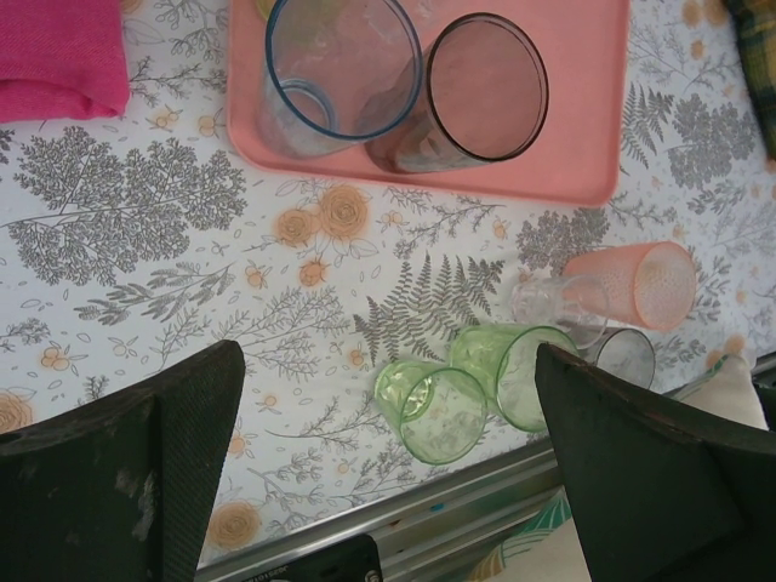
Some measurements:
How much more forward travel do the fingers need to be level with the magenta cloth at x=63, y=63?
21 centimetres from the fingertips.

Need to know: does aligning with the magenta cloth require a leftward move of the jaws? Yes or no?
yes

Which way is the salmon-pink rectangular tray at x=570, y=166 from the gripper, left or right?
Going by the photo, right.

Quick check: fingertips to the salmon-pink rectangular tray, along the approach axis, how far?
32 centimetres forward.

